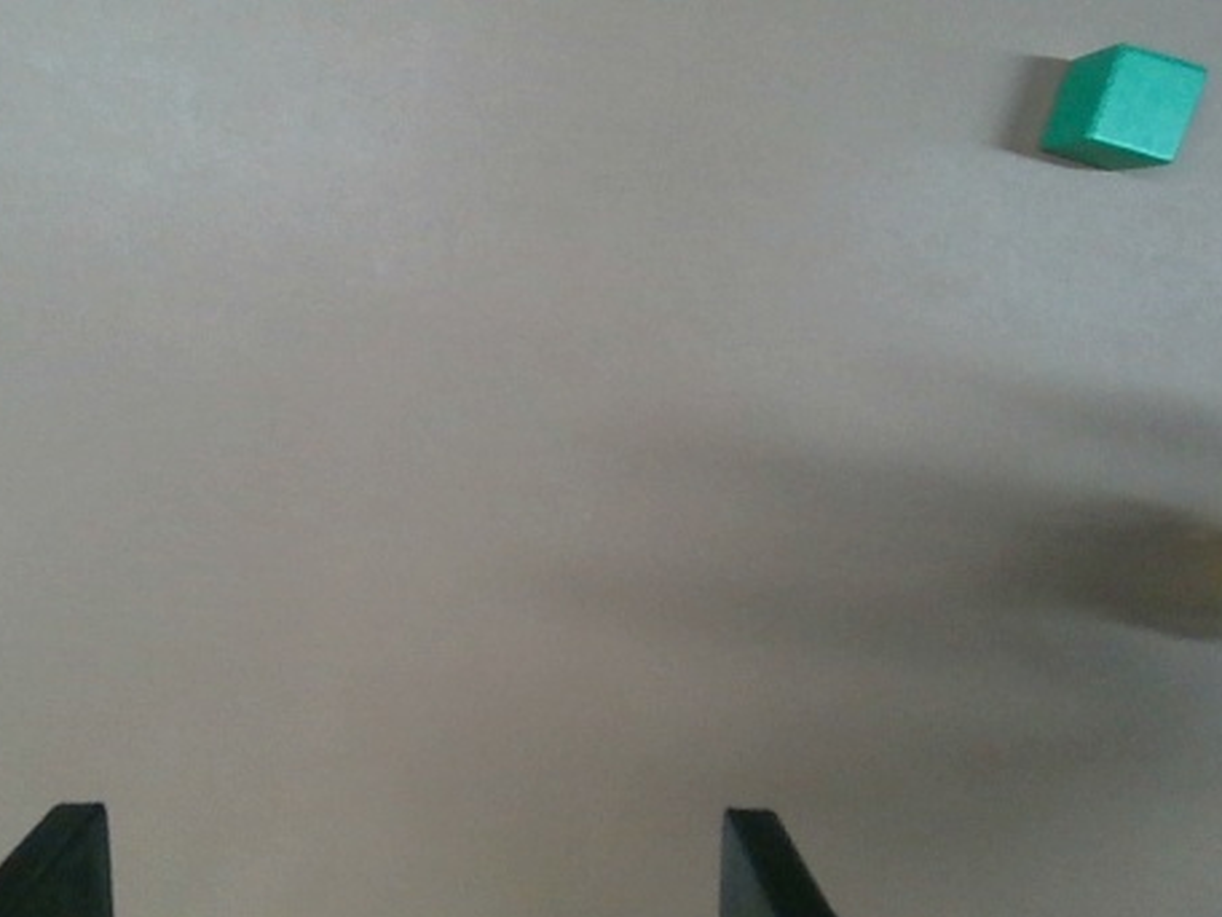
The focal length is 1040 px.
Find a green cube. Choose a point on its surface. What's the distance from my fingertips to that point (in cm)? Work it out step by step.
Where the fingertips would meet: pixel (417, 873), depth: about 16.4 cm
Green cube: pixel (1126, 100), depth: about 53.3 cm
Ahead = object depth - fingertip depth = 53.3 - 16.4 = 36.9 cm
Right of the fingertips: about 34.4 cm
Down from the fingertips: about -25.9 cm
Distance = sqrt(ahead^2 + right^2 + down^2) = sqrt(36.9^2 + 34.4^2 + (-25.9)^2) = 56.7 cm
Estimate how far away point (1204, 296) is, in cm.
59.9
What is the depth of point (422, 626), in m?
0.65
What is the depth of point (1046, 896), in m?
0.68
